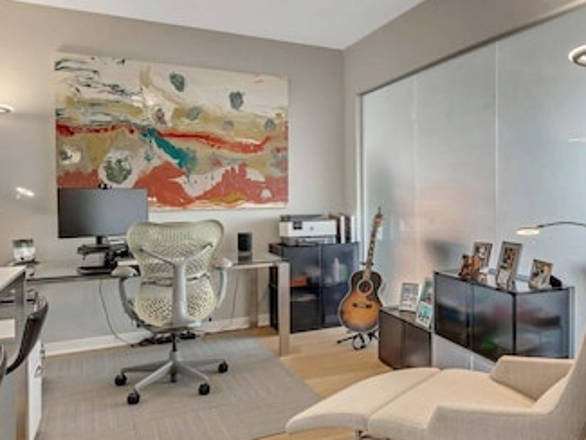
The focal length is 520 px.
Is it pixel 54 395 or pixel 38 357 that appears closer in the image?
pixel 38 357

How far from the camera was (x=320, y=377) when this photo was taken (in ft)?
11.3

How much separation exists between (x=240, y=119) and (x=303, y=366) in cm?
217

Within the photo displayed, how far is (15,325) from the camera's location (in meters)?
2.57

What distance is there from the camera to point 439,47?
332cm

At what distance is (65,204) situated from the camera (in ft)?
13.0

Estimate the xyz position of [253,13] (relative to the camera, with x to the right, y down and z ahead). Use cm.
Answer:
(-28, -158, 405)

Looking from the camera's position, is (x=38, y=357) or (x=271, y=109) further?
(x=271, y=109)

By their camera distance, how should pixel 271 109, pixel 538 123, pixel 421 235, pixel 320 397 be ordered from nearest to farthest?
pixel 538 123 < pixel 320 397 < pixel 421 235 < pixel 271 109

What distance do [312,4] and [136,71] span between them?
1535 mm

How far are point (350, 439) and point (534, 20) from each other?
2.25 meters

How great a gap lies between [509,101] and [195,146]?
2679 millimetres

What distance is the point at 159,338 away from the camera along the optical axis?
4.49m

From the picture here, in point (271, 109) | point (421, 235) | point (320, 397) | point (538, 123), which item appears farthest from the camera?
point (271, 109)

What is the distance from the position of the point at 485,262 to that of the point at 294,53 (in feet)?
9.35

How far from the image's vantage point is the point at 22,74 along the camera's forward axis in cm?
420

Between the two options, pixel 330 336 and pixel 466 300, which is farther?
pixel 330 336

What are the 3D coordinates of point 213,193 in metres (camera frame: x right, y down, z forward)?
(-0.63, -0.23, 4.63)

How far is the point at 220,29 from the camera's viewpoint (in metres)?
4.53

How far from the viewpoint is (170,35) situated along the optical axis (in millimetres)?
4474

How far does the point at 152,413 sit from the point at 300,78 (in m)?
3.06

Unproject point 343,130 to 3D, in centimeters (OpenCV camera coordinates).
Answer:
(51, -86, 499)

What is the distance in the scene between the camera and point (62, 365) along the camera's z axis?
403 cm
